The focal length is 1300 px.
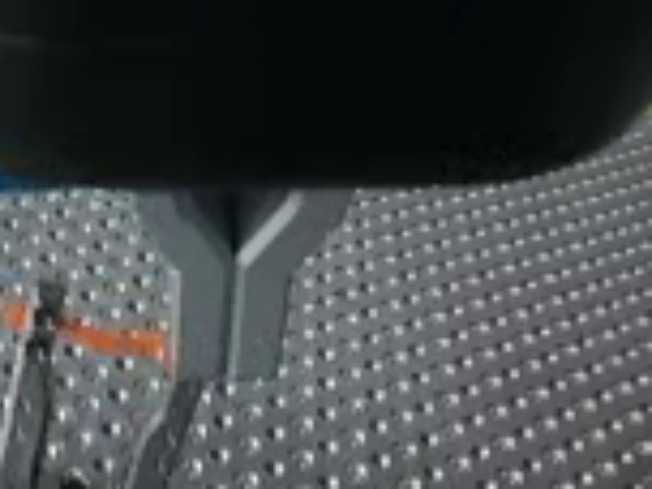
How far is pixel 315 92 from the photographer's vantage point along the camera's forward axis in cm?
8.8

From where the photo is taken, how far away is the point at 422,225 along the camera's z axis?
666 millimetres

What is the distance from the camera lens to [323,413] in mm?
507

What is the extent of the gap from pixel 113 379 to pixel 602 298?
0.891 feet

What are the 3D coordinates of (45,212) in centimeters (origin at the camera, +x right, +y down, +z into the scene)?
(-12.4, -1.5, 57.0)

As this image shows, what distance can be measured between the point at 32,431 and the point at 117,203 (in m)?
0.36

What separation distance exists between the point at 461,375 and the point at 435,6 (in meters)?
0.48

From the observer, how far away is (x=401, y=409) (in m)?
0.52

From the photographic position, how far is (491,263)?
25.63 inches

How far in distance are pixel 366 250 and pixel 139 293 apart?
0.431 feet

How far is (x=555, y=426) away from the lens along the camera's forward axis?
54.5 centimetres

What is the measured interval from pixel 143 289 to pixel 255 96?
1.508 feet

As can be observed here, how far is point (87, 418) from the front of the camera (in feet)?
1.50

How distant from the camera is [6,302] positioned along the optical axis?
0.50 m

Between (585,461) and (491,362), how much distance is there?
62mm

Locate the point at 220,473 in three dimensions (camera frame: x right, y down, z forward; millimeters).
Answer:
(-36, 80, 455)

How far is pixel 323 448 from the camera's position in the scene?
48.9 centimetres

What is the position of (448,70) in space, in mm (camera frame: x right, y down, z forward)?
(8, -11, 88)
